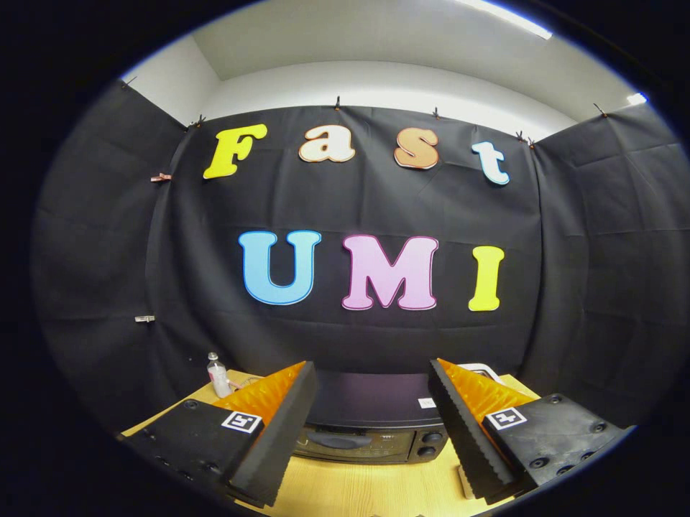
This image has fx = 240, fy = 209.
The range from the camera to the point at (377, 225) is 34.1in.
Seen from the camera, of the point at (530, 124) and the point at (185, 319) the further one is the point at (530, 124).
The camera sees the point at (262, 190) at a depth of 34.8in.
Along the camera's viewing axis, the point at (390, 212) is 34.2in out.
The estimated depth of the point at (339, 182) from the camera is 34.9in.
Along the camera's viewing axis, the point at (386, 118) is 36.2in out.
